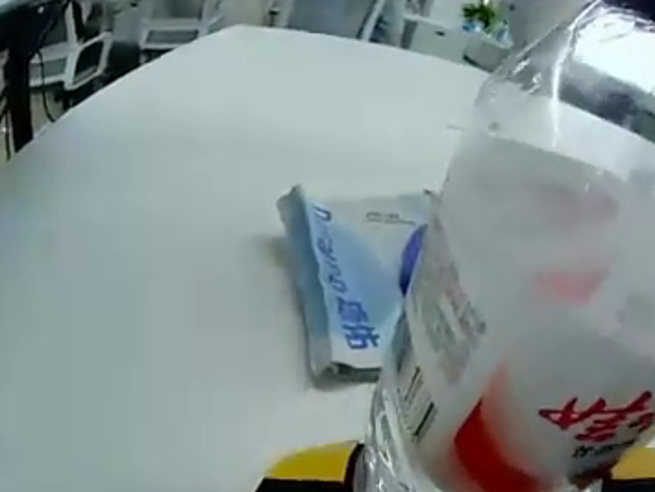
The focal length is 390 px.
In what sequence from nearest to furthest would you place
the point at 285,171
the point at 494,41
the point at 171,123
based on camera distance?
the point at 285,171 → the point at 171,123 → the point at 494,41

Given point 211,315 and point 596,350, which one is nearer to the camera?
point 596,350

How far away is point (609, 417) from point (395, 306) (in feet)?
0.46

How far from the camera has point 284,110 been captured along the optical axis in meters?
0.39

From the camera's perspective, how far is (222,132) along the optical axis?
33.0 centimetres

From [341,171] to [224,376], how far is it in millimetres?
190

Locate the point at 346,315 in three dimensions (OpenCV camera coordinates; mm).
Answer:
(8, 29, 167)

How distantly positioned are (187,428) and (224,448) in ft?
0.05

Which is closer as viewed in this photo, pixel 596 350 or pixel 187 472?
pixel 596 350

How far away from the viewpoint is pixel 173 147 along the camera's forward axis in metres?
0.30

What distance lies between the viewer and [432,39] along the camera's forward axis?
276.9cm

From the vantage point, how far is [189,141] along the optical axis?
309 mm

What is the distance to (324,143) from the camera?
0.34m

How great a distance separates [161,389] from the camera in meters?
0.14

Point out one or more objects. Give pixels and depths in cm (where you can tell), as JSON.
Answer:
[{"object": "blue-and-white packet", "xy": [335, 270], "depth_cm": 18.5}, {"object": "clear water bottle", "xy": [594, 289]}, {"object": "white table", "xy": [113, 326]}]

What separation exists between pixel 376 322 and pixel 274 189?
0.13 m

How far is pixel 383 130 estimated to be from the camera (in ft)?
1.26

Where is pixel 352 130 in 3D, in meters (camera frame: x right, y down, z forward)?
(0.019, -0.111, 0.371)
